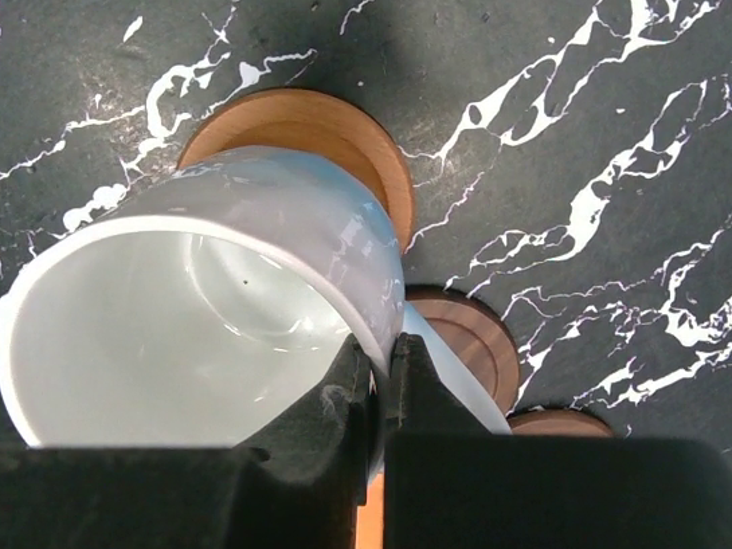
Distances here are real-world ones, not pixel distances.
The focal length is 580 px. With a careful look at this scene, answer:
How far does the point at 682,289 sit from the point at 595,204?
2.46 inches

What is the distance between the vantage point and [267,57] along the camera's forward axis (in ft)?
0.673

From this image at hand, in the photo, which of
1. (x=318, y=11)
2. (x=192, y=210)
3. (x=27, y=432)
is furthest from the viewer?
(x=318, y=11)

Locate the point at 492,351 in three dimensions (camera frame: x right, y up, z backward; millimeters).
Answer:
(56, -33, -251)

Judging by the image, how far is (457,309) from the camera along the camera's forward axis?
24.2 centimetres

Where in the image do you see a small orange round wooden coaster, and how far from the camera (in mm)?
(302, 134), 208 mm

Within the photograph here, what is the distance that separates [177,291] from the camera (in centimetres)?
17.5

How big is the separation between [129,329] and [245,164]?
0.058 meters

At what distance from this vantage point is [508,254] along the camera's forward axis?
0.240 m

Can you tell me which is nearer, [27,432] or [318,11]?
[27,432]

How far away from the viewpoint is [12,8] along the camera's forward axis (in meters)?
0.197

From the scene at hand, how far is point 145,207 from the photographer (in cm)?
11.8

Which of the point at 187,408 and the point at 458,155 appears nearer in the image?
the point at 187,408

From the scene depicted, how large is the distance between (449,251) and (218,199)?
0.134 m

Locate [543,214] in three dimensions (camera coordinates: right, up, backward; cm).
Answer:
(7.3, 2.5, -23.3)

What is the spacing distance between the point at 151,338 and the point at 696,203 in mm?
214

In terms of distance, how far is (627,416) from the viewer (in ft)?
0.917

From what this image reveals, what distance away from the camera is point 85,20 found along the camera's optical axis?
199 millimetres

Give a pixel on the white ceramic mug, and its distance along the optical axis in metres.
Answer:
(198,306), 0.180 metres
